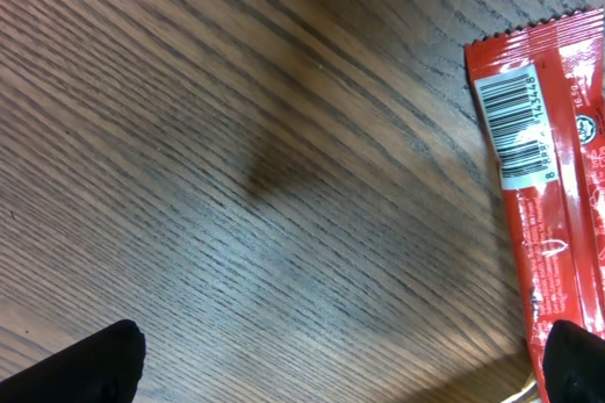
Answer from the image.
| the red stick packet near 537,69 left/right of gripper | Right. |
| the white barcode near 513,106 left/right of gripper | Right. |
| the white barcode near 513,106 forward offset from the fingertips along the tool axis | 3.5 cm. |
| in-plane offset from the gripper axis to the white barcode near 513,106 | Right by 4.9 cm, then up by 5.2 cm. |
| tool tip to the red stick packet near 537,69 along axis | 3.6 cm. |
